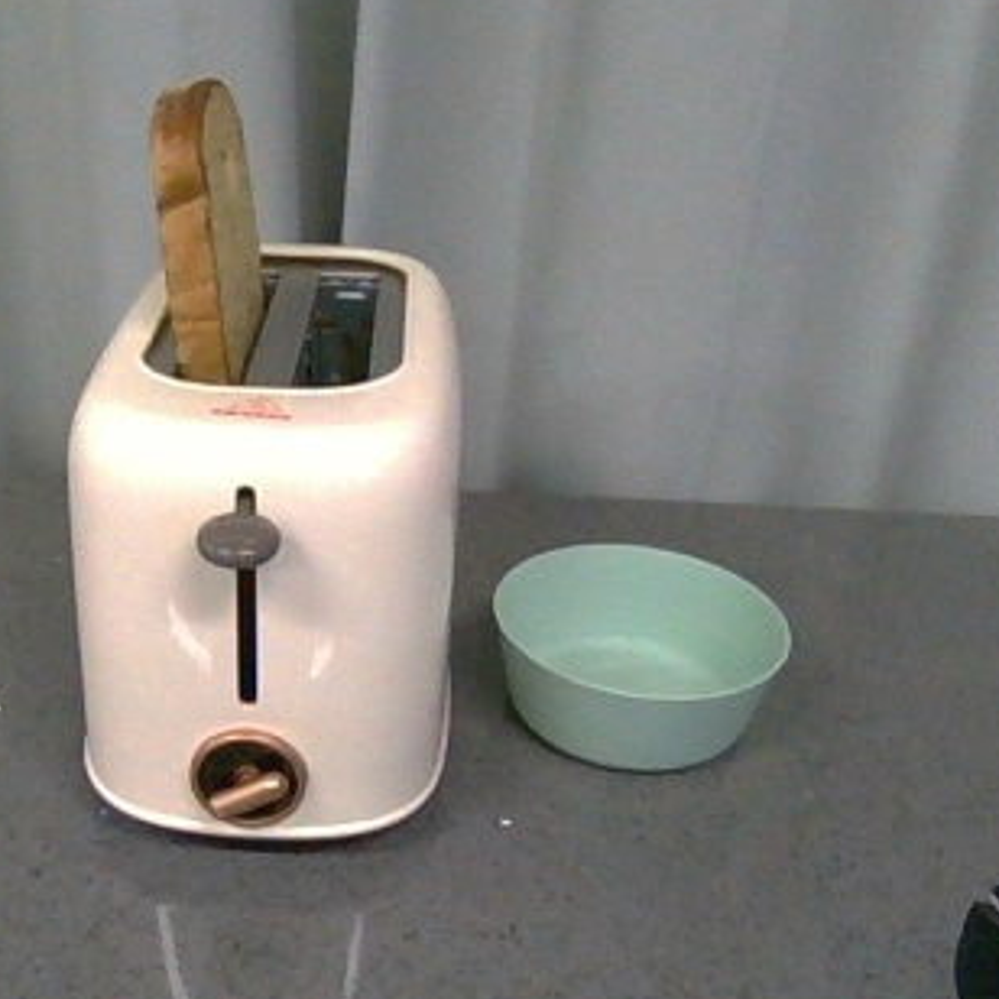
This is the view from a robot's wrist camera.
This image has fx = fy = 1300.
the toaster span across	0.121 m
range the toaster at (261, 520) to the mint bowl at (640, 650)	0.265 m
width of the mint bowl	0.113 m
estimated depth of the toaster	0.377 m
